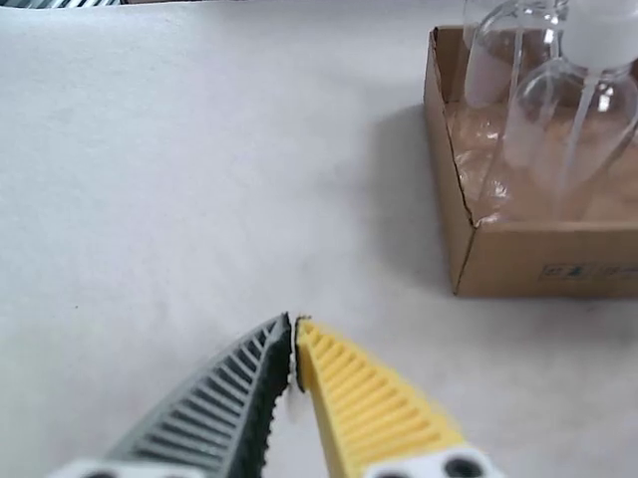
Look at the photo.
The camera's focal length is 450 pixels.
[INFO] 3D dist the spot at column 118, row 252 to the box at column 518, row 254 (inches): 7.8
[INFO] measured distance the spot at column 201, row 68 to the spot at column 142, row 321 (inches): 8.3
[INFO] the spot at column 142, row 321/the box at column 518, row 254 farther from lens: spot at column 142, row 321
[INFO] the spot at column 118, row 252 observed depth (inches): 9.6
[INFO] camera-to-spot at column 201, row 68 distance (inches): 13.5
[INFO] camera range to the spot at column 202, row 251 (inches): 9.4
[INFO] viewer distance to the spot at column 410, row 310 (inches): 8.0
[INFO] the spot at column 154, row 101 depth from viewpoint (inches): 12.7
